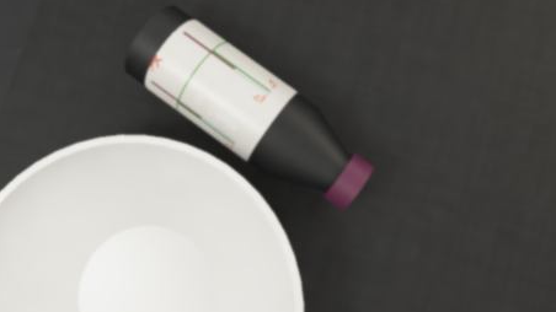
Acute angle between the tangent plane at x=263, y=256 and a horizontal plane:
46°
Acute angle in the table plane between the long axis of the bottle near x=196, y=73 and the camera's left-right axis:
36°
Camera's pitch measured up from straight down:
3°
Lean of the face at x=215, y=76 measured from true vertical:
85°
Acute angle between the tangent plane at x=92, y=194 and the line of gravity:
51°
